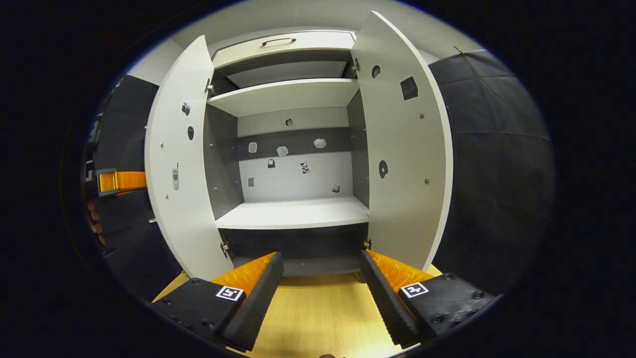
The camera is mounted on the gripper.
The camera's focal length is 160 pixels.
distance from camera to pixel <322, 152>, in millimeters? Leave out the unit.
629

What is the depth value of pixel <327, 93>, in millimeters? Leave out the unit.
449

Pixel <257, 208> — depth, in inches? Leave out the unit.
21.9

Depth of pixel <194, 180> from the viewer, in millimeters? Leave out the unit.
336

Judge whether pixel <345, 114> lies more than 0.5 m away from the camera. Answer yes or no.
yes

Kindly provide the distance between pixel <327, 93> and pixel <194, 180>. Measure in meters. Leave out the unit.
0.509

